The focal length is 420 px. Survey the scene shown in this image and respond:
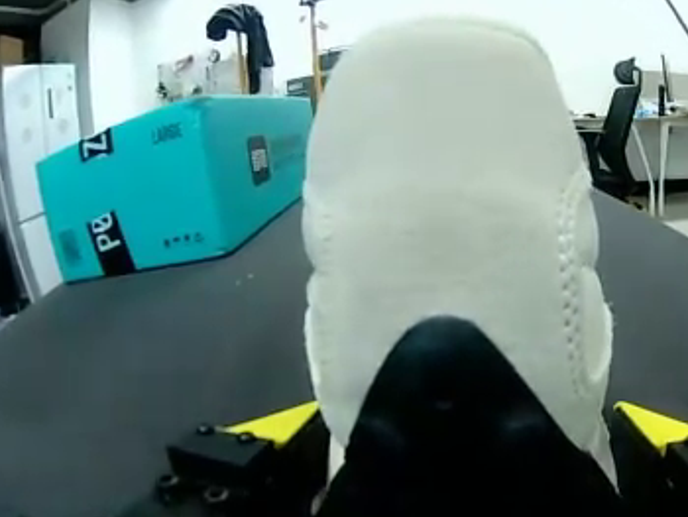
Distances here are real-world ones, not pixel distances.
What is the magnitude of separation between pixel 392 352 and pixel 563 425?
0.105 ft

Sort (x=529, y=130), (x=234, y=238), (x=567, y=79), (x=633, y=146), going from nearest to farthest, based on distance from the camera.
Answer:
(x=529, y=130)
(x=234, y=238)
(x=633, y=146)
(x=567, y=79)

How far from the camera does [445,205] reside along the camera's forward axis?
0.060 meters

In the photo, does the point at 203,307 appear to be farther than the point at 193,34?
No

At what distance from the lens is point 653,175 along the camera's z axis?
8.247ft

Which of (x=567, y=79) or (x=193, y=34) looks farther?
(x=193, y=34)

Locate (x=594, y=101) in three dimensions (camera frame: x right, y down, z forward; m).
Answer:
(1.910, -1.298, 2.685)

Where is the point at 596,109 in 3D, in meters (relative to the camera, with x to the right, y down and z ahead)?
(1.935, -1.237, 2.701)

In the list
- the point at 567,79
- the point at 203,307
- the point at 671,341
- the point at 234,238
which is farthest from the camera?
the point at 567,79

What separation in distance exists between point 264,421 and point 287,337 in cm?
13.4

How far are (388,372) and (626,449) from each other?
0.215 ft

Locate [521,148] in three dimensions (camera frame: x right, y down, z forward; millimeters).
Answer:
(26, -17, 57)

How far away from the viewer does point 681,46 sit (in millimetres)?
2309

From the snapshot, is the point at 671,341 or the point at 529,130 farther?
the point at 671,341

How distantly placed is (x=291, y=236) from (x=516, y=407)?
1.248ft

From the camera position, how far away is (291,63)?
3104mm

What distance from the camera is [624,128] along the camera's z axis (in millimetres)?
1720

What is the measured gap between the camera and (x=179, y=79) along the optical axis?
10.995 feet

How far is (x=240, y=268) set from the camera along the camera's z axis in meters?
0.361

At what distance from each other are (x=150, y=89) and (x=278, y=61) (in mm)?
1358

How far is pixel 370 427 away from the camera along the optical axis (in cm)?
6.6

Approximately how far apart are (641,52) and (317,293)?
3747 millimetres

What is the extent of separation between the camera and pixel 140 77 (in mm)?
3393
